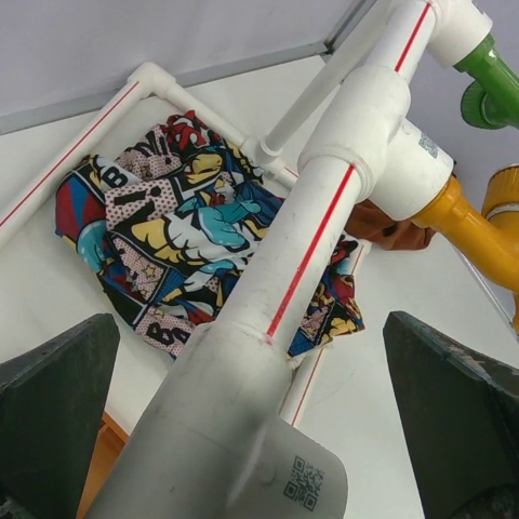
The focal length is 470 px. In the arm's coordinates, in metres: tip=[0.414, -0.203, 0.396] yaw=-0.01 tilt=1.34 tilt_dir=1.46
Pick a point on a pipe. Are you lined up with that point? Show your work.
Pipe: at (298, 260)
Going straight down, the gripper lands at: (249, 319)
Gap right in the picture ≈ 0.017 m
Gap up in the picture ≈ 0.021 m
Picture right, in the arm's axes = (cos(yaw), sin(yaw)) = (cos(-0.01), sin(-0.01)) = (1.000, -0.010)
Picture up, in the arm's axes = (-sin(yaw), cos(yaw)) = (0.010, 1.000)
Move = gap right * picture right + gap up * picture up = 0.017 * (1.000, -0.010) + 0.021 * (0.010, 1.000) = (0.017, 0.021) m
New position = tip + move = (0.414, -0.203) + (0.017, 0.021) = (0.431, -0.182) m
Length of the move = sqrt(0.017^2 + 0.021^2) = 0.027 m
Lined up (within 0.02 m)? 0.027 >= 0.02, so no
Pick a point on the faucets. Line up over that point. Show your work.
Faucets: at (482, 243)
Going straight down, the gripper lands at: (249, 319)
Gap right in the picture ≈ 0.123 m
Gap up in the picture ≈ 0.054 m
Picture right, in the arm's axes = (cos(yaw), sin(yaw)) = (cos(-0.01), sin(-0.01)) = (1.000, -0.010)
Picture up, in the arm's axes = (-sin(yaw), cos(yaw)) = (0.010, 1.000)
Move = gap right * picture right + gap up * picture up = 0.123 * (1.000, -0.010) + 0.054 * (0.010, 1.000) = (0.124, 0.053) m
New position = tip + move = (0.414, -0.203) + (0.124, 0.053) = (0.538, -0.150) m
Length of the move = sqrt(0.124^2 + 0.053^2) = 0.135 m
Already lined up (within 0.02 m)? 0.135 >= 0.02, so no
